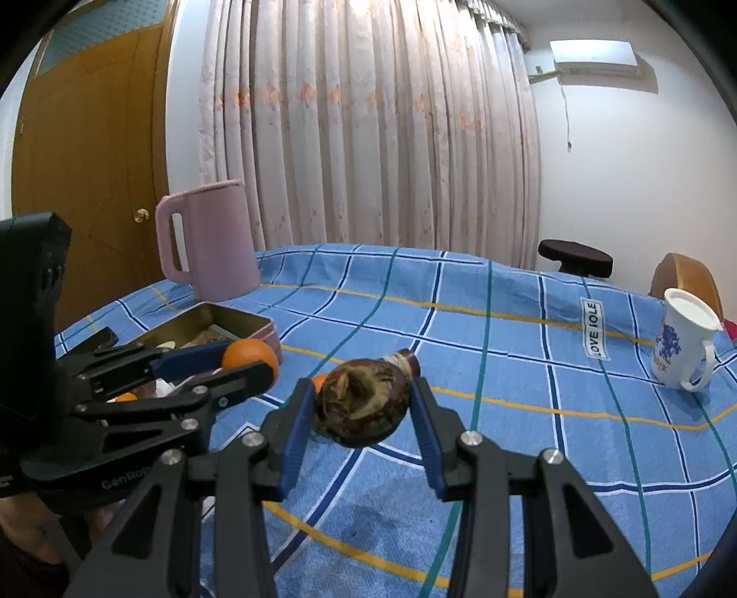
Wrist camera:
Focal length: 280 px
Input: Taking depth into account, what's the distance between point (179, 413) and the dark brown mangosteen near (362, 407) in mm? Number only.
Output: 77
Input: Length of the straight line joining point (431, 87) and point (384, 264) in mm? Number only.
Output: 1397
Input: Compute the depth of the dark brown mangosteen near (362, 407) in camera coordinates. In mm, please. Number only.
Output: 104
Input: What is the depth value of point (350, 291) in mm? Number only.
Output: 438
Input: distance from camera to point (502, 235) in mm? Number only.
Output: 1848
Input: Which is the closer of the two, point (179, 413) or point (431, 87)?
Output: point (179, 413)
Input: Which of point (417, 178) and point (384, 264) is the camera farther from?
Output: point (417, 178)
